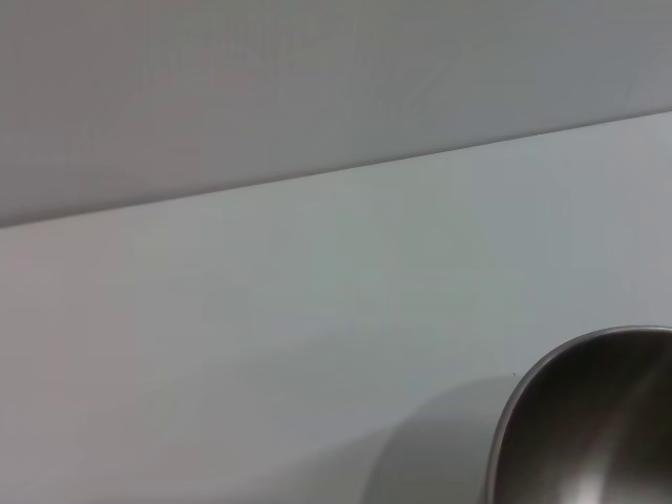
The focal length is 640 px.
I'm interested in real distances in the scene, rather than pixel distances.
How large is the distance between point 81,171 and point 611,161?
43.0 cm

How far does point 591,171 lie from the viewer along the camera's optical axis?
54.6 centimetres

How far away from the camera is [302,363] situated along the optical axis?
376 mm

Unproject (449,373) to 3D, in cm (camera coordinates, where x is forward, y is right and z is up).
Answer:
(38.3, 7.2, -7.1)

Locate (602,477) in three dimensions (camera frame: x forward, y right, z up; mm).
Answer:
(315, 133, -109)

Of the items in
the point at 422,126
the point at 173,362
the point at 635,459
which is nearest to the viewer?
the point at 635,459

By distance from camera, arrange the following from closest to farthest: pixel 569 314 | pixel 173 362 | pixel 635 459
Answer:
pixel 635 459 < pixel 173 362 < pixel 569 314

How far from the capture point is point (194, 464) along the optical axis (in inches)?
12.84

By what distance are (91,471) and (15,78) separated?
0.211 meters

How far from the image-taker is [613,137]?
58.9 cm

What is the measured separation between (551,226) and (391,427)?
0.738ft

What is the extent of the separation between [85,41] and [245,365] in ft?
0.653

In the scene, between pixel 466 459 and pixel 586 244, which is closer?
pixel 466 459

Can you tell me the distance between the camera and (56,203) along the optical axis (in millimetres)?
418

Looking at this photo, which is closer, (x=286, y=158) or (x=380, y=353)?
(x=380, y=353)

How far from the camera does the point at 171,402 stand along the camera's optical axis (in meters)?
0.348

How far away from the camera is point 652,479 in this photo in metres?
0.316

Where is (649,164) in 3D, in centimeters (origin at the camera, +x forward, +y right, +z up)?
(56.2, 27.8, 7.9)

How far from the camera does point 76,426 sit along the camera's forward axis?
1.088 ft

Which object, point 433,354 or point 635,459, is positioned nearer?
point 635,459

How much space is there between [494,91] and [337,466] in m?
0.328

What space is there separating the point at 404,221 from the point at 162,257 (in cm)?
17.7

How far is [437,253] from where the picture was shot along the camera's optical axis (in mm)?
455
